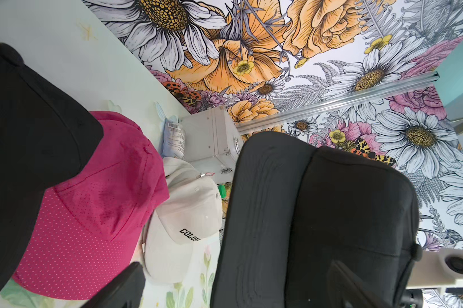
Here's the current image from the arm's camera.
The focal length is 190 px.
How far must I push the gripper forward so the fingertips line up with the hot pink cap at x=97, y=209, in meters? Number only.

0.140

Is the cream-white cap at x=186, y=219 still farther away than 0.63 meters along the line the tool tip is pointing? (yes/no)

no

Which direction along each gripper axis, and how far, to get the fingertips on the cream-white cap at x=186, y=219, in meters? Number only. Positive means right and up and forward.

[-0.112, -0.197, 0.258]

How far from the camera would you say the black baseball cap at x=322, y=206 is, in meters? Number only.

0.197

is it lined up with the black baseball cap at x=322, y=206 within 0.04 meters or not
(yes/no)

no

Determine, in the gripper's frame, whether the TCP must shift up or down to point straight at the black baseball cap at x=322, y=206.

down

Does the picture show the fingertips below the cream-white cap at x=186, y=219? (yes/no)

yes

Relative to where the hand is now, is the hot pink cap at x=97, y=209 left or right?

left

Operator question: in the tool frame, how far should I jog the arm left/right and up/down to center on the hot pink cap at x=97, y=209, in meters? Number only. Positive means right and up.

[-0.188, -0.077]

